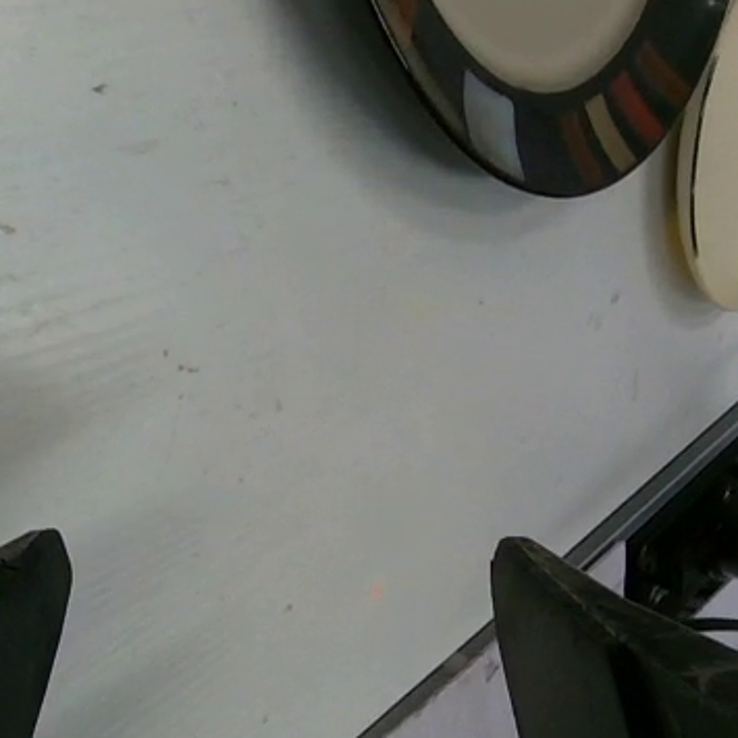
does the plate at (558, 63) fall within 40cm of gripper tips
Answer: yes
